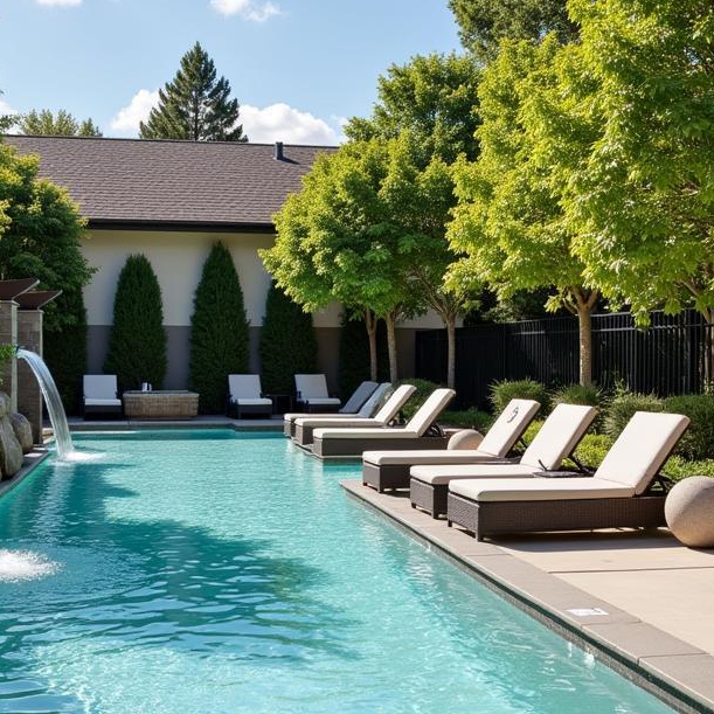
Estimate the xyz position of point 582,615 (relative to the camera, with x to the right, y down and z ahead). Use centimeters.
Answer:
(131, 150, 651)

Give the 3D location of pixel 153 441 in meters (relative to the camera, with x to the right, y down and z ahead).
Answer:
(-3.97, 1.64, 21.58)

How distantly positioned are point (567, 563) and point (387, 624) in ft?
6.64

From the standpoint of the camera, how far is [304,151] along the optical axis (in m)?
35.0

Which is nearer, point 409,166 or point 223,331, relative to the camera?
point 409,166

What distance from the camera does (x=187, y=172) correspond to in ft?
105

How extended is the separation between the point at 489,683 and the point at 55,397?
14902 mm

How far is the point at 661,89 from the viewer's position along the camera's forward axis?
9.53 metres

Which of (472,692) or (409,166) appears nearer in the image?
(472,692)

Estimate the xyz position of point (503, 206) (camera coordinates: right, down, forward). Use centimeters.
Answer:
(192, -198, 1529)

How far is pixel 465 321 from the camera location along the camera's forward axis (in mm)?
29796

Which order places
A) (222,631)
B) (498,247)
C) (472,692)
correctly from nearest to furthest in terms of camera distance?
(472,692) → (222,631) → (498,247)

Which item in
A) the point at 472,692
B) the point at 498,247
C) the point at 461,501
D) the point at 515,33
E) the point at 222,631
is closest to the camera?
the point at 472,692

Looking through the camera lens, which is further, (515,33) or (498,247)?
(515,33)

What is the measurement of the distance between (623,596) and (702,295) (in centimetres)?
505

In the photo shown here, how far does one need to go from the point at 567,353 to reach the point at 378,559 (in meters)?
10.9

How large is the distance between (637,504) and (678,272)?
90.0 inches

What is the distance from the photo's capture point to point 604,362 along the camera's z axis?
1774cm

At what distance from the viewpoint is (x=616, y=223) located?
10147mm

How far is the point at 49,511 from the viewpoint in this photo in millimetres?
11817

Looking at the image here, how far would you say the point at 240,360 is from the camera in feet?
95.9

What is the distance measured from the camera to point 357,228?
2282 cm

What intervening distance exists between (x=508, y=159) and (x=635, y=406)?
15.9ft
